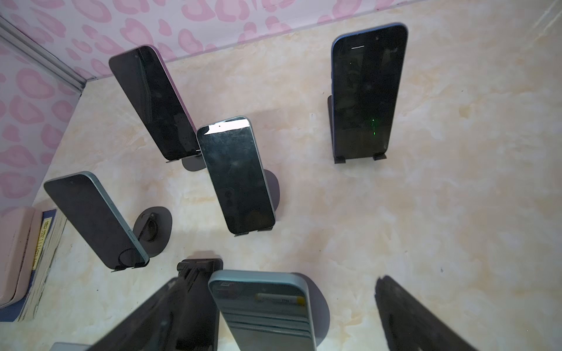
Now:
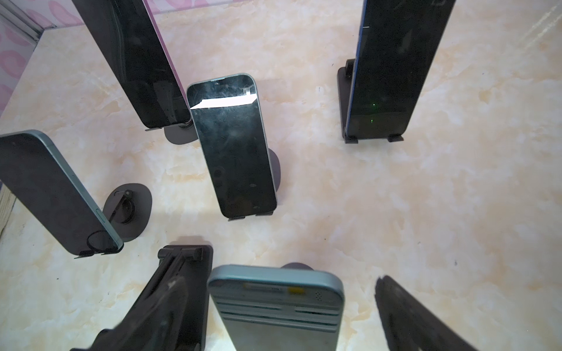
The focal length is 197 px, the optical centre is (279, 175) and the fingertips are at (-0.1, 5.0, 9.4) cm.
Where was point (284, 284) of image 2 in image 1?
[261, 283]
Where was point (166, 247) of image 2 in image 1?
[184, 261]
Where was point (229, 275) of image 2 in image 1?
[220, 278]
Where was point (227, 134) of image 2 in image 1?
[229, 164]
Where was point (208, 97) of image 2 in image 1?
[213, 136]
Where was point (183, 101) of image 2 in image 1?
[195, 138]
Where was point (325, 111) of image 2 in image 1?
[317, 134]
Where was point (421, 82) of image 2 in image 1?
[391, 109]
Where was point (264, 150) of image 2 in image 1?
[260, 175]
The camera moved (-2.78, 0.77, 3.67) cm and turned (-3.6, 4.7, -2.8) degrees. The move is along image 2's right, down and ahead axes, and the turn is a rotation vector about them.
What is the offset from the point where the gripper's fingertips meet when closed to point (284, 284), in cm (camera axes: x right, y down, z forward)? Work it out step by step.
Same point in image 1: (261, 283)
Lens distortion: small
With the camera's turn undone = (261, 283) rotated by (3.6, -4.7, 2.8) degrees = (240, 267)
Shift in x = 240 - 284 = -44 px
Pixels from centre = 240 - 279 = -39 px
Depth = (focal length × move right - pixels from centre × move ahead) / shift = (197 × (-2.78) - (-39) × 3.67) / (-44) = (-547.66 - (-143.13)) / (-44) = -404.53 / (-44) = 9.2 cm
Right of the camera ≈ 0.3 cm
Down from the camera ≈ 4.7 cm
Offset = (right, down, depth) - fingertips = (0.3, 4.7, 9.2) - (-0.1, 5.0, 9.4) = (0.4, -0.3, -0.2) cm
Would closing now pinch that exact spot? yes
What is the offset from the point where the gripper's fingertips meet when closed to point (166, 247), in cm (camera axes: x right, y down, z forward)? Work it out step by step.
Same point in image 1: (184, 261)
Lens distortion: small
With the camera's turn undone = (184, 261) rotated by (3.6, -4.7, 2.8) degrees = (162, 245)
Shift in x = 162 - 166 = -4 px, too small to triangulate
Estimated depth ≈ 25.9 cm
Right of the camera ≈ -14.8 cm
Down from the camera ≈ 8.8 cm
Offset = (right, down, depth) - fingertips = (-14.8, 8.8, 25.9) - (-0.1, 5.0, 9.4) = (-14.7, 3.8, 16.5) cm
Would closing now pinch that exact spot? no
